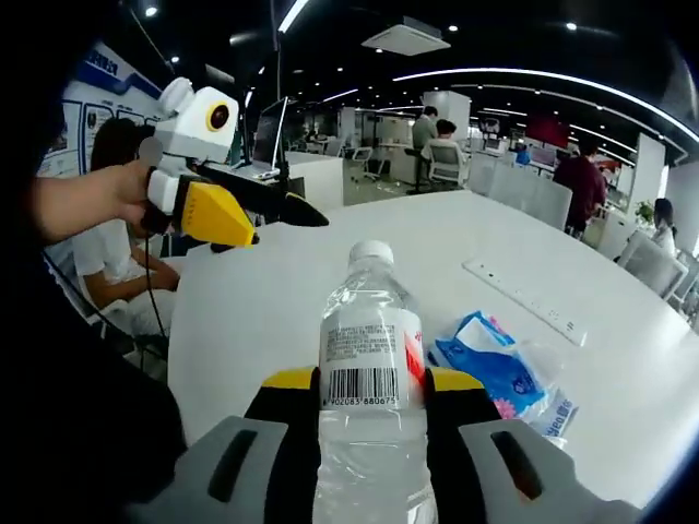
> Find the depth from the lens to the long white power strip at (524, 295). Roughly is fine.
Approximately 373 mm.
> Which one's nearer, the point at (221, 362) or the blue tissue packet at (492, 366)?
Should be the blue tissue packet at (492, 366).
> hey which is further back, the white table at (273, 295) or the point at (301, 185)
The point at (301, 185), it's more distant.
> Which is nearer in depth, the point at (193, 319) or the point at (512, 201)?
Looks like the point at (193, 319).
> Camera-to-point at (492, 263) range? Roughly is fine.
That's 470 mm.
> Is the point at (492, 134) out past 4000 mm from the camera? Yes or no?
No
